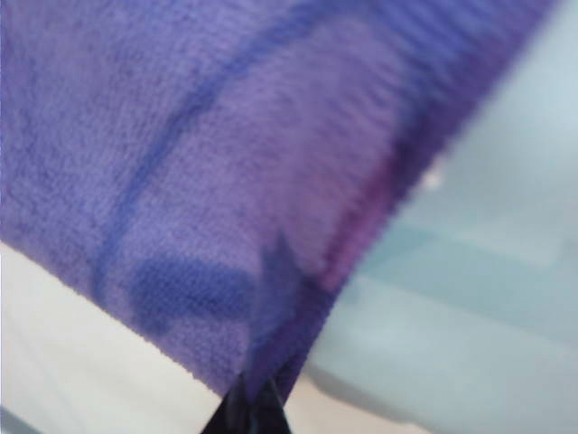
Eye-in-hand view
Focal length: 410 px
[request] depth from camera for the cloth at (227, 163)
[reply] Approx. 0.089 meters.
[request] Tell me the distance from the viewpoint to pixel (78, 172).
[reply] Approx. 0.109 meters.
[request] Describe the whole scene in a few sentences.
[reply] A purple, fuzzy cloth with darker blue markings fills much of the view, and its lower corner is at the dark tips of a gripper. Behind it are blurry pale surfaces, whitish at the lower left and light blue-green on the right.
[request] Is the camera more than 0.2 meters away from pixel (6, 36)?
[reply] No.
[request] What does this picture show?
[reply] It shows a close-up of a soft purple cloth with blue markings at the tips of a dark gripper, against a pale, blurry background.
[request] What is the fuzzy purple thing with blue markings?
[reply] It is a soft piece of cloth, like a towel.
